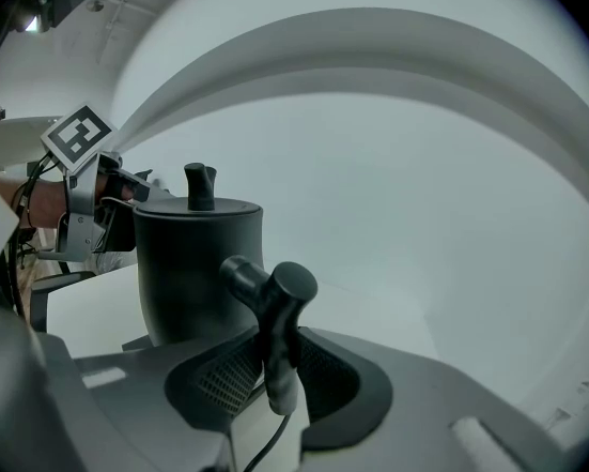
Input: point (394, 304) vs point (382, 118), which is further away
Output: Point (394, 304).
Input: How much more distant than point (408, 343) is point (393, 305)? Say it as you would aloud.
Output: Thirteen centimetres.
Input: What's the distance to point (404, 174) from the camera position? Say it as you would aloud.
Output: Thirty-five centimetres.
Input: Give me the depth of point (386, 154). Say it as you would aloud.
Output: Thirty-six centimetres.
